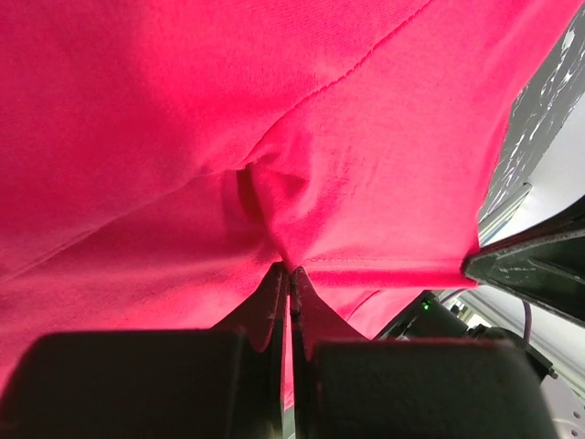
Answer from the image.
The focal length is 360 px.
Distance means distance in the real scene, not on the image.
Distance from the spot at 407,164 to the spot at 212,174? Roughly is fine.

Estimated: 0.09 m.

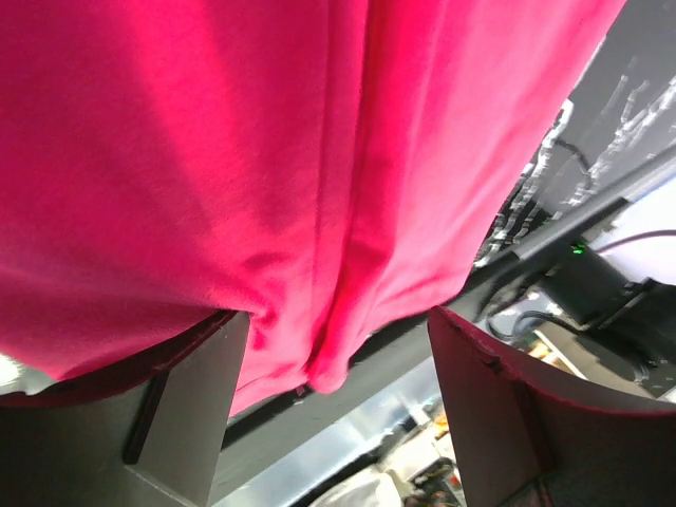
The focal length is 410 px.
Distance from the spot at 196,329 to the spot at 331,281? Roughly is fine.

Estimated: 0.06 m.

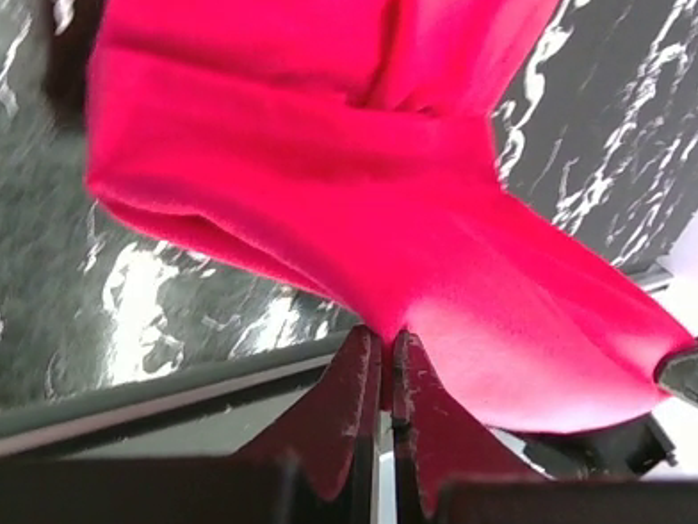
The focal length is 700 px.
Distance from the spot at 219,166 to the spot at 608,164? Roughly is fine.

Estimated: 0.36 m.

